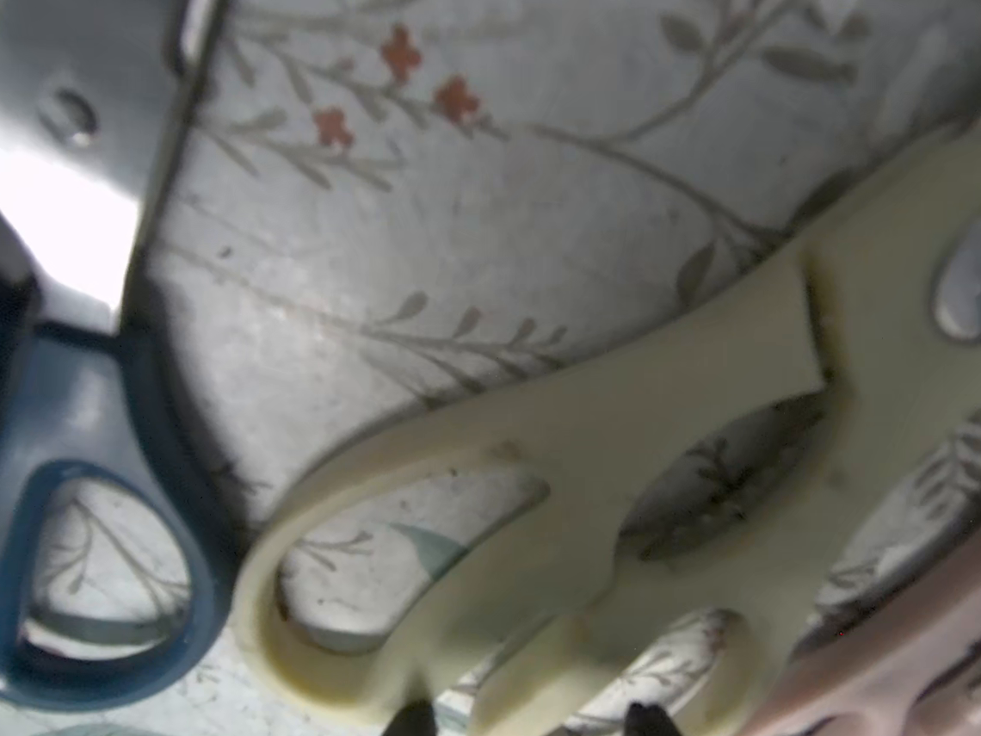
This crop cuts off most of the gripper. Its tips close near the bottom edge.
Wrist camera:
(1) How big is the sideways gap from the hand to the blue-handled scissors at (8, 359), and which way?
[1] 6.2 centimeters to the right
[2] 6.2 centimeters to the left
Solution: 2
